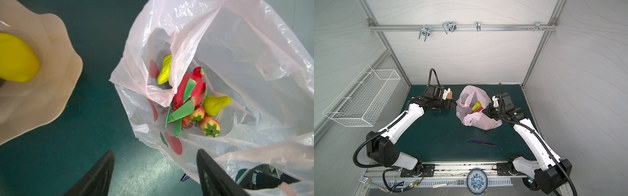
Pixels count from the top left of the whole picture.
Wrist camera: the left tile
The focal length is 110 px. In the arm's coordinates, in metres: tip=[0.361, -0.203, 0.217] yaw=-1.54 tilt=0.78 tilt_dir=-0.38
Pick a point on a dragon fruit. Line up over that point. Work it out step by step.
Dragon fruit: pixel (188, 91)
Spot straight below the gripper: (124, 136)
Offset right in the image: about 0.142 m
Offset up in the image: about 0.102 m
Image right, in the arm's axes = (cos(yaw), sin(yaw)) = (cos(-1.54), sin(-1.54)) = (0.031, -1.000)
Image up, in the arm's axes = (-sin(yaw), cos(yaw)) = (1.000, 0.031)
Move = offset right * image right + offset up * image up = 0.142 * (0.031, -1.000) + 0.102 * (1.000, 0.031) = (0.106, -0.139) m
New position = tip + move = (0.361, -0.203) + (0.106, -0.139) = (0.467, -0.342) m
Length of the move = sqrt(0.106^2 + (-0.139)^2) = 0.175 m
Lined up to begin with (within 0.02 m)? 0.175 >= 0.02, so no
